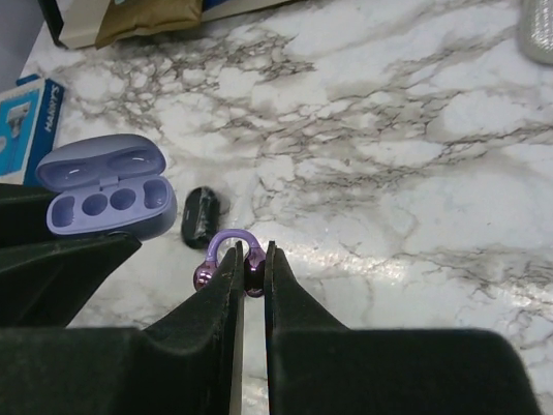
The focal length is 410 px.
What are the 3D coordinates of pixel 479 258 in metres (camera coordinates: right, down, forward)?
(0.160, 0.040, 0.319)

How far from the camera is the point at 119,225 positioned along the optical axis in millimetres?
200

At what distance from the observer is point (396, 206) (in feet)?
1.17

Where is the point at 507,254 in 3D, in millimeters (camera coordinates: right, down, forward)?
(178, 36, 312)

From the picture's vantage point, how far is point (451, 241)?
1.085 ft

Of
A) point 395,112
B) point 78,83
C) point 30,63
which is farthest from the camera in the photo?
point 30,63

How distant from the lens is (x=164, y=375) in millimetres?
37

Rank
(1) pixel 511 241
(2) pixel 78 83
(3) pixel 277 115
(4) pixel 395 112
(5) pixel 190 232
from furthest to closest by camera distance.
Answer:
(2) pixel 78 83 → (3) pixel 277 115 → (5) pixel 190 232 → (4) pixel 395 112 → (1) pixel 511 241

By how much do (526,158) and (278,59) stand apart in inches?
10.81

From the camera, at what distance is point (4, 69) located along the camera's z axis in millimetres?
688

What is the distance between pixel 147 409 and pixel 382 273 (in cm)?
33.1

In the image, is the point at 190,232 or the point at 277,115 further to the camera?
the point at 277,115

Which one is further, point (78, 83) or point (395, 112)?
point (78, 83)

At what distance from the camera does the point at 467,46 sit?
374 mm

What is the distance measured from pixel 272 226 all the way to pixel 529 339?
231 millimetres

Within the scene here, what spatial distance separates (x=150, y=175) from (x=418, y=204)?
0.23 metres

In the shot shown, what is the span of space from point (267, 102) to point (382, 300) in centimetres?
24.5

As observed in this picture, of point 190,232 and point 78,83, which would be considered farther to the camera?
point 78,83

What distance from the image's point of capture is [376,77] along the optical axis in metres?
0.40

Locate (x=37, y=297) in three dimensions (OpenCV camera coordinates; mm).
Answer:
(-120, 45, 202)

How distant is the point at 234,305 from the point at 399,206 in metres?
0.29

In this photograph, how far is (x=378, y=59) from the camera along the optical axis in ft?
1.34

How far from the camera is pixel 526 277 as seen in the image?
0.30 metres
